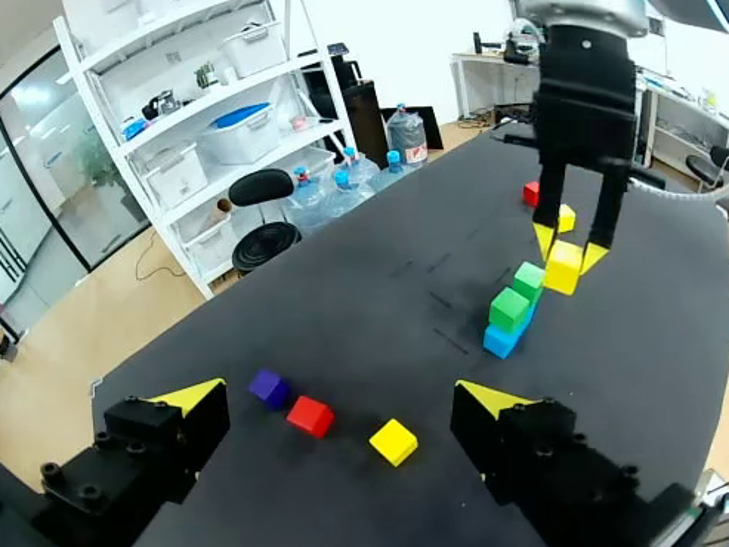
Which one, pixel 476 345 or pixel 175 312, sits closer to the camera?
pixel 476 345

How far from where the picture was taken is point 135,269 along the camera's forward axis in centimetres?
211.6

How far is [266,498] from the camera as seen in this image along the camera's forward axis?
23.8 cm

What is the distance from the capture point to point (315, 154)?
179.8cm

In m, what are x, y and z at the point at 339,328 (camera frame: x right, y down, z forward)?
(-0.031, 0.068, 0.379)

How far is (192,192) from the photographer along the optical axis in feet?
4.277

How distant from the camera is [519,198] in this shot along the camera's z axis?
0.490 metres

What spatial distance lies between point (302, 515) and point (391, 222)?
1.427 ft

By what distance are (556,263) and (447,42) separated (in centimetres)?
279.5

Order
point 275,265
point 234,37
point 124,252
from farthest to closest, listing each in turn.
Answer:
point 124,252
point 234,37
point 275,265

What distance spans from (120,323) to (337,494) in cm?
219.9

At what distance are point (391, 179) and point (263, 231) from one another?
621mm

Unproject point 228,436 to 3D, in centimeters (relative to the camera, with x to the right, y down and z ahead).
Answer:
(-15.0, 18.6, 29.3)

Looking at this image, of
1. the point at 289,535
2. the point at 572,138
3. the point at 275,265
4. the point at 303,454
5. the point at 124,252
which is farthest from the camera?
the point at 124,252

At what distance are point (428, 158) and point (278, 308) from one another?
2.064m

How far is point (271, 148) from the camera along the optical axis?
144.0 cm

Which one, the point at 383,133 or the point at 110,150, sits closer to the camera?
the point at 110,150

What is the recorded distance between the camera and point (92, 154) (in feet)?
6.263

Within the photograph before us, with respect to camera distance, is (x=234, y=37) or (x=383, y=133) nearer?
(x=234, y=37)

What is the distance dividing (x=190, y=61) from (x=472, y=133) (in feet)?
7.339

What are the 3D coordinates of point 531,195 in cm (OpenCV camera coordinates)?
(28.2, -12.8, 45.8)

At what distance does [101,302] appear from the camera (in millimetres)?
1905

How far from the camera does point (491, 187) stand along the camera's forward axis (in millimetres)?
531
